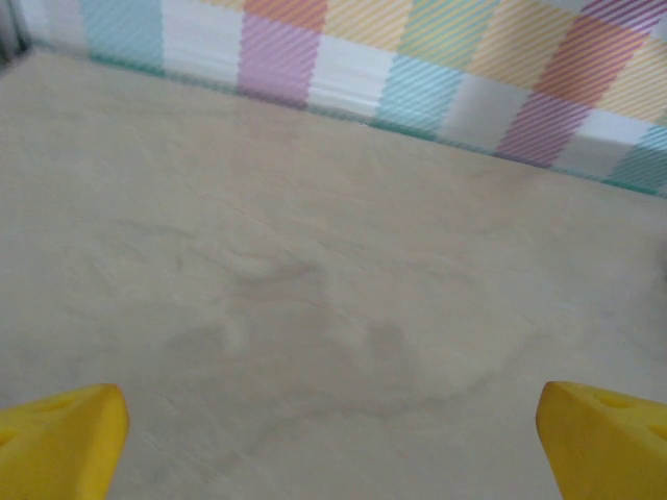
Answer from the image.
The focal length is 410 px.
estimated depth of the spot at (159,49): 0.47 metres
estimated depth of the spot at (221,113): 0.45 metres
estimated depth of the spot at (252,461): 0.23 metres
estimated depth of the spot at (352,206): 0.39 metres
